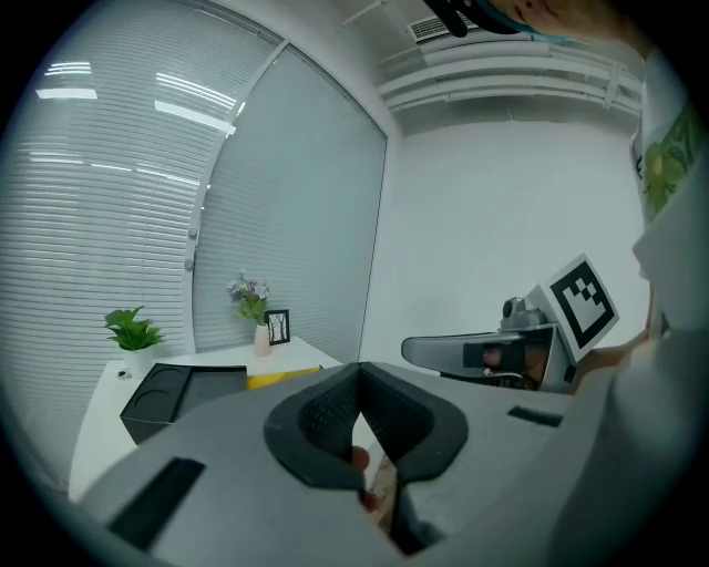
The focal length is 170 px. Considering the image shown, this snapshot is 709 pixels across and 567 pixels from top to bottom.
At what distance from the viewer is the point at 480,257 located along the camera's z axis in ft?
3.27

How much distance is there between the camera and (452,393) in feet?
0.20

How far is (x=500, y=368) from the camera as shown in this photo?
90 mm

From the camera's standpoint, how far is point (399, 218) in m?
1.32

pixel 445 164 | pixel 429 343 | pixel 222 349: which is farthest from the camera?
pixel 445 164

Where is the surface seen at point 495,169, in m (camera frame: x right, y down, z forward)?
(1.108, -0.896, 0.942)

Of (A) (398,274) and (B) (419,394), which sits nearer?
(B) (419,394)

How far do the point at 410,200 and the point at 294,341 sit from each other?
4.416 ft

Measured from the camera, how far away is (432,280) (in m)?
1.14

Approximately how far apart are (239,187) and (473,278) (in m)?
1.40

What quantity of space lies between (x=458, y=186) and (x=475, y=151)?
1.408ft

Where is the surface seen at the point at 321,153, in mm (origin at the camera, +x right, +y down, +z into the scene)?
(-192, -736, 802)

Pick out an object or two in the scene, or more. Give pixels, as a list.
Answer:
- black box (178, 393)

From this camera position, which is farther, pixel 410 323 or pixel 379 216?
pixel 379 216

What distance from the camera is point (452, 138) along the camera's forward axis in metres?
1.14

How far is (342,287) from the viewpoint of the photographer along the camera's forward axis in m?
1.09

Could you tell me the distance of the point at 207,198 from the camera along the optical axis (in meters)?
0.45

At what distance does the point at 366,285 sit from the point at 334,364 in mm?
769
